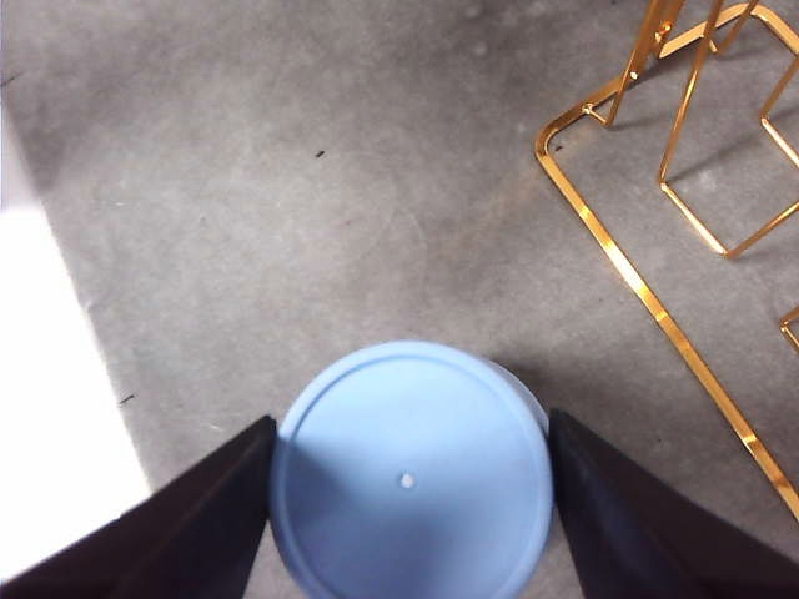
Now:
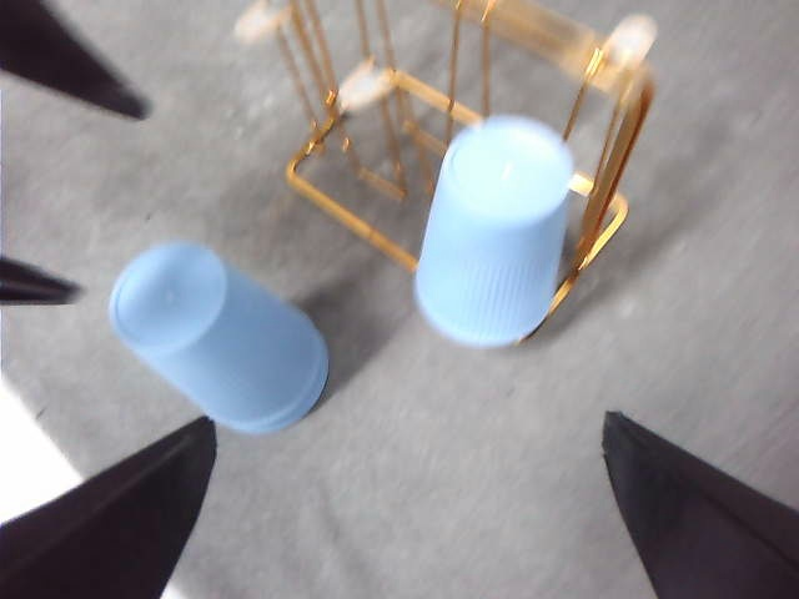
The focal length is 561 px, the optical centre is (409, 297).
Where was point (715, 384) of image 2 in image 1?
out of view
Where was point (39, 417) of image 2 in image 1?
[125, 398]
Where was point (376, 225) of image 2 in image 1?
[658, 283]
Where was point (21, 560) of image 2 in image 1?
on the gripper
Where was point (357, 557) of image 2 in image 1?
out of view
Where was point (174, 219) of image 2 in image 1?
[354, 167]
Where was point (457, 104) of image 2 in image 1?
out of view
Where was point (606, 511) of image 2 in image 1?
out of view
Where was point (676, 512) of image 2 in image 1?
on the gripper
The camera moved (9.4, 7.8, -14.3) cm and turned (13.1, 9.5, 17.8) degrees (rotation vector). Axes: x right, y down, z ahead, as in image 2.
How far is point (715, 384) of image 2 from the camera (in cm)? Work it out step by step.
Same point in image 1: out of view, so can't triangulate
Estimated depth ≈ 33.5 cm
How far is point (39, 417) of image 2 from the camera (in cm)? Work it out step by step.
Same point in image 1: (125, 398)
Lens distortion: small
With the camera's turn undone = (125, 398) rotated by (-13.1, -9.5, -17.8) degrees = (40, 676)
Disparity in y = 676 - 417 = 259 px
Pixels from centre = 676 - 297 = 379 px
Depth = (focal length * move down - pixels from centre * move ahead) / disparity = (561 * 7.8 - 379 * (-14.3)) / 259 = (4375.8 - (-5419.7)) / 259 = 9795.5 / 259 = 37.8 cm
